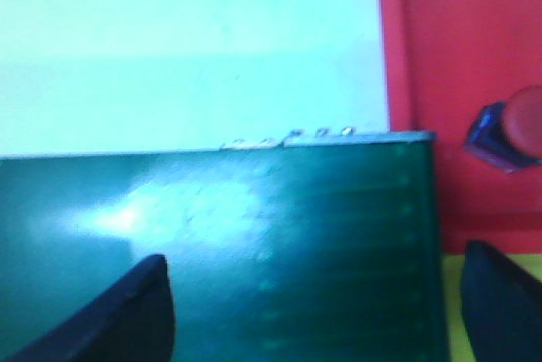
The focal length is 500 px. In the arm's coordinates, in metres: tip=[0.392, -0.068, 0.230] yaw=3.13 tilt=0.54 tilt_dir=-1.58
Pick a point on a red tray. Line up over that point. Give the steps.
Red tray: pixel (501, 4)
Going straight down, the gripper lands at: (323, 264)
Error right in the image ≈ 0.124 m
Error up in the image ≈ 0.167 m
Image right, in the arm's axes = (cos(yaw), sin(yaw)) = (cos(3.13), sin(3.13)) = (-1.000, 0.012)
Image up, in the arm's axes = (-sin(yaw), cos(yaw)) = (-0.012, -1.000)
Move = error right × image right + error up × image up = 0.124 × (-1.000, 0.012) + 0.167 × (-0.012, -1.000) = (-0.126, -0.166) m
Goal = tip + move = (0.392, -0.068) + (-0.126, -0.166) = (0.266, -0.234) m
Distance to move = √((-0.126)² + (-0.166)²) = 0.208 m
Lined up before the move (within 0.02 m)? 0.208 ≥ 0.02, so no
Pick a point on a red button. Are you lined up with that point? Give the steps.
Red button: pixel (539, 117)
Going straight down, the gripper lands at: (323, 264)
Error right in the image ≈ 0.110 m
Error up in the image ≈ 0.071 m
Image right, in the arm's axes = (cos(yaw), sin(yaw)) = (cos(3.13), sin(3.13)) = (-1.000, 0.012)
Image up, in the arm's axes = (-sin(yaw), cos(yaw)) = (-0.012, -1.000)
Move = error right × image right + error up × image up = 0.110 × (-1.000, 0.012) + 0.071 × (-0.012, -1.000) = (-0.111, -0.070) m
Goal = tip + move = (0.392, -0.068) + (-0.111, -0.070) = (0.281, -0.138) m
Distance to move = √((-0.111)² + (-0.070)²) = 0.131 m
Lined up (within 0.02 m)? 0.131 ≥ 0.02, so no
